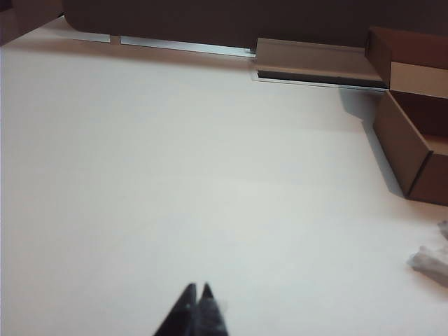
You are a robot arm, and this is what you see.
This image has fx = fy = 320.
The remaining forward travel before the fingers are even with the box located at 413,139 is 27 cm.
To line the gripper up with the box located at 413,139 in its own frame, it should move 21 cm to the right and 7 cm down.
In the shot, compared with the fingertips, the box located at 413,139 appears higher.
